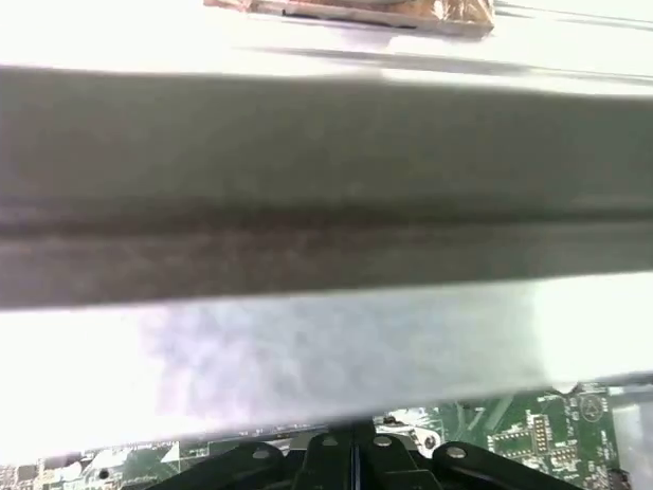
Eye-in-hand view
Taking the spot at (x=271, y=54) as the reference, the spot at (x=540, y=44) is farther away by 0.036 meters.
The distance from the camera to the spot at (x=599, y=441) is 0.196 meters.
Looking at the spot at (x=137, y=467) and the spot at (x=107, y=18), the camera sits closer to the spot at (x=137, y=467).
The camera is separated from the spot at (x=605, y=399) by 0.200 meters.
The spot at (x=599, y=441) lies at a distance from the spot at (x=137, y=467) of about 0.205 meters.
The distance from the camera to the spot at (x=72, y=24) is 0.194 meters.
